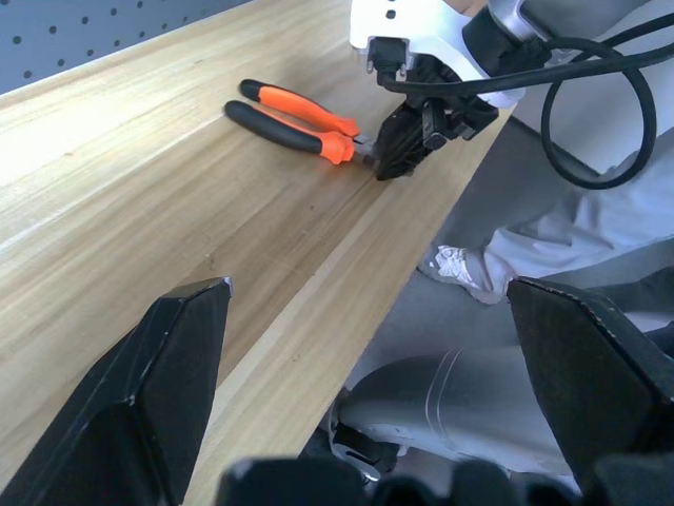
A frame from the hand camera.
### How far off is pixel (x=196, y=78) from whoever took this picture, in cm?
Close to 34.3 cm.

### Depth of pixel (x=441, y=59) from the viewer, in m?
The camera is 0.239 m from pixel (x=441, y=59).

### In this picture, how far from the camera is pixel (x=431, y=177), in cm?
I'd say 36.5 cm.

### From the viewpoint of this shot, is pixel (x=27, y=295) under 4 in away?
No.

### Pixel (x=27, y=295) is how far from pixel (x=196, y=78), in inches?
That's roughly 8.5 in.

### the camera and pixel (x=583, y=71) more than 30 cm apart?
No.

